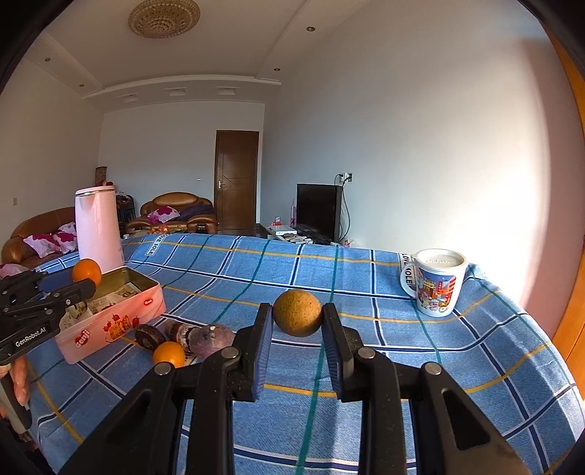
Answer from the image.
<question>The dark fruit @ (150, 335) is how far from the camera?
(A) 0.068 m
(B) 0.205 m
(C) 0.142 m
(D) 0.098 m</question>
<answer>B</answer>
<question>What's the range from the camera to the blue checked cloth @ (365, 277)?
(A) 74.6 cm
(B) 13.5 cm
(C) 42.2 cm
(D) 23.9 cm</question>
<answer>C</answer>
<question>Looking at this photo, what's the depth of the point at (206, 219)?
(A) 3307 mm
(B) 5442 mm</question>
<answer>A</answer>
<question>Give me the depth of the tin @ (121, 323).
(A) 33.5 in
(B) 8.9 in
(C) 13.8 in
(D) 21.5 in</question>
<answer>B</answer>
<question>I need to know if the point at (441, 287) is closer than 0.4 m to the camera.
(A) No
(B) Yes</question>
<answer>B</answer>
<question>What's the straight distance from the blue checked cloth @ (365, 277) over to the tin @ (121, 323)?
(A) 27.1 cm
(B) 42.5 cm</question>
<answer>B</answer>
